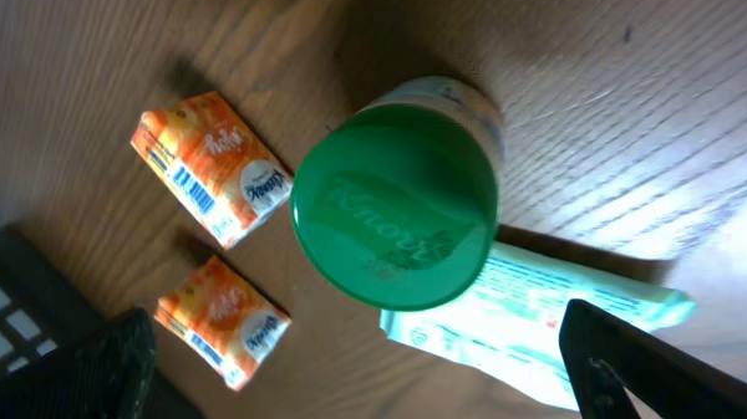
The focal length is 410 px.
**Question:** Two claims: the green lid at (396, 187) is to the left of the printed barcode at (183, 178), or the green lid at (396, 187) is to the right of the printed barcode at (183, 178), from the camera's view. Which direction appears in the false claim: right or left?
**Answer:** left

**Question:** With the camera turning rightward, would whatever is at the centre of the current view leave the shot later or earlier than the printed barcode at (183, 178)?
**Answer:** later

